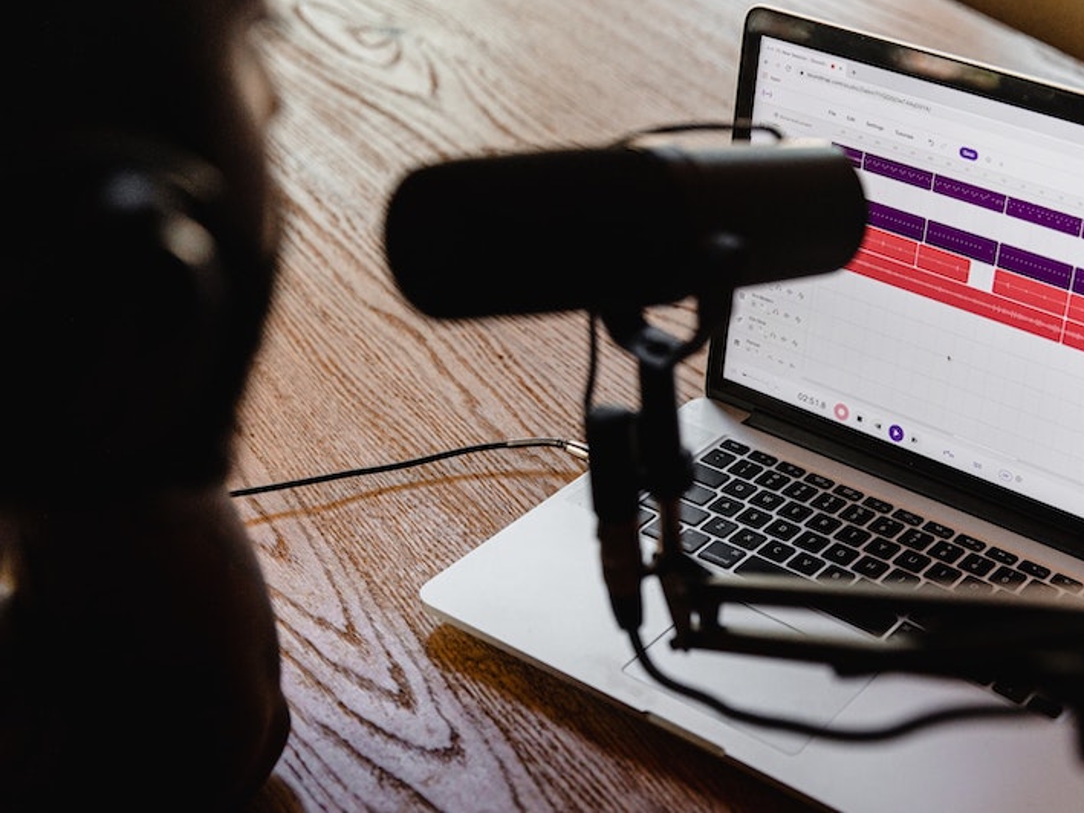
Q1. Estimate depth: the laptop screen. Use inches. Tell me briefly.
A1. 40.2 inches, roughly.

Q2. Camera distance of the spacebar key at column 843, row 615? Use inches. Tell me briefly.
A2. Roughly 39.0 inches.

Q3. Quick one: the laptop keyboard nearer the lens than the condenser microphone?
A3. no

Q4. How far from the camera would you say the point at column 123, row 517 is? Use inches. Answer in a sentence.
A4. I'd say 31.9 inches.

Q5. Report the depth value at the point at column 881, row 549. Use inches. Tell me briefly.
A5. 41.2 inches or so.

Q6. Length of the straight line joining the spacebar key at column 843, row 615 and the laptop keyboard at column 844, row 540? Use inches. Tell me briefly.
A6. About 2.7 inches, straight-line.

